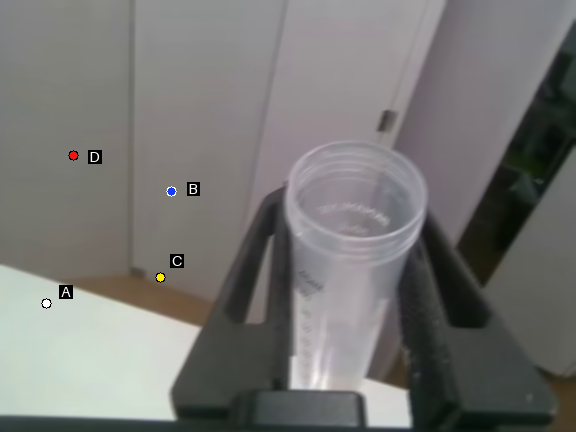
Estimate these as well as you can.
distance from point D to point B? 11.4 in
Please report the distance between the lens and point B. 49.2 in
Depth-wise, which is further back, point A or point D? point D
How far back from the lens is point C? 57.0 in
